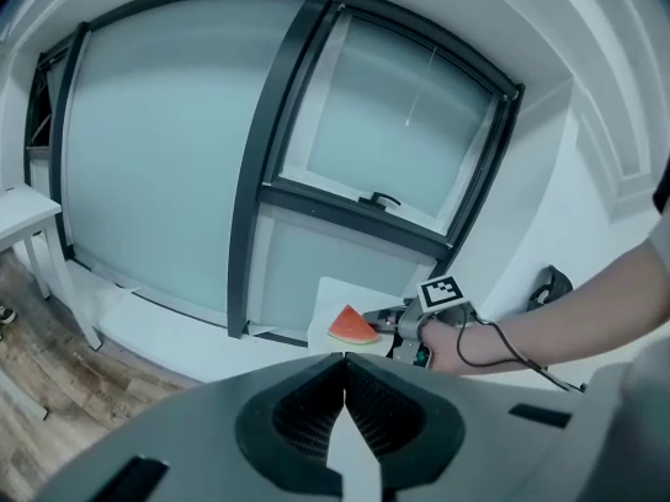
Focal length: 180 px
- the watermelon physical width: 62mm
